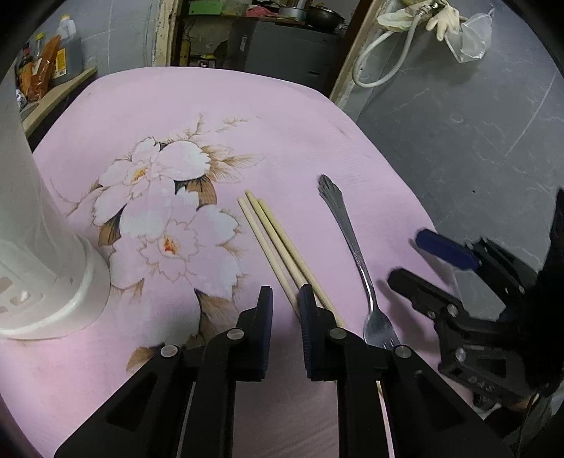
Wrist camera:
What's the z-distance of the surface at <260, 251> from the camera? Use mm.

The camera is 138 mm from the surface at <260, 251>.

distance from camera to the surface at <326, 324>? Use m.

About 0.086 m from the camera.

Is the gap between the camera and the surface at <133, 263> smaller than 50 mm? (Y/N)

N

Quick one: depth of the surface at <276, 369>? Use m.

Roughly 0.101 m.

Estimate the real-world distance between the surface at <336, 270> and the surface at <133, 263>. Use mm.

Roughly 130 mm.

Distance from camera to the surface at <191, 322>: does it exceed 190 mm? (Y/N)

N

